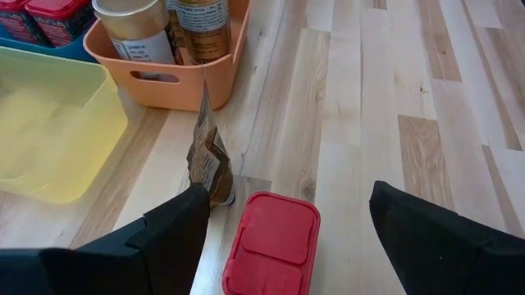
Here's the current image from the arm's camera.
### I need to line up with the dark brown foil pouch near (x=208, y=160). How far sideways in centimetres? Count right as positive.
-5.5

### sideways offset the red lid near (x=271, y=254) vs gripper
Give it in centimetres. Positive means right.
-0.7

### How far does the hand need to go straight ahead to be even with the red lid near (x=271, y=254) in centimetres?
2.6

### What is the depth gap between the gripper fingertips and the dark brown foil pouch near (x=208, y=160), along the approach direction only in centimetres?
9.7

